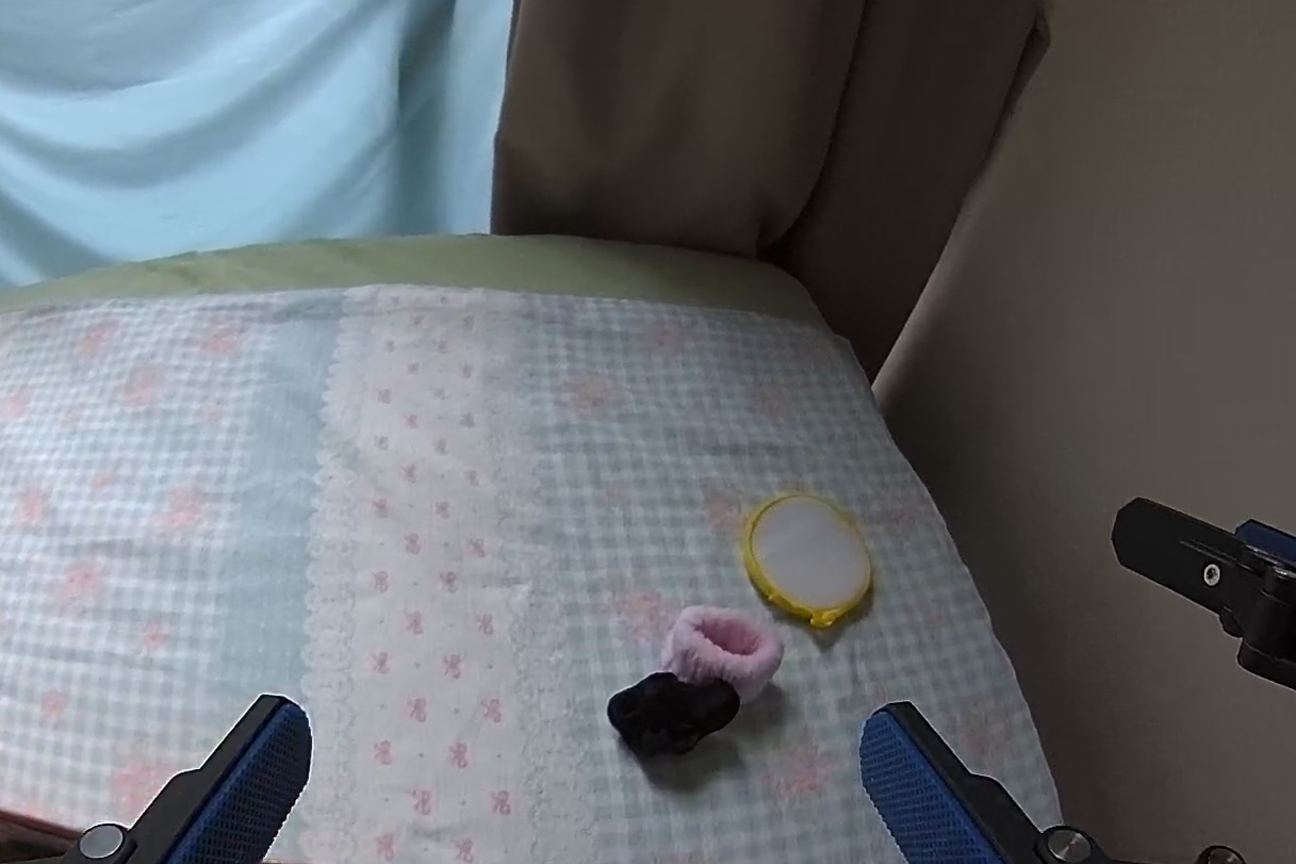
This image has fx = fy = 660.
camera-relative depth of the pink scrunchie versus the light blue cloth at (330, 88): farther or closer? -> closer
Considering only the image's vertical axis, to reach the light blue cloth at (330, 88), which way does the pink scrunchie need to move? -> up
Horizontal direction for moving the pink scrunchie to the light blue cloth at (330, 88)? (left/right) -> left
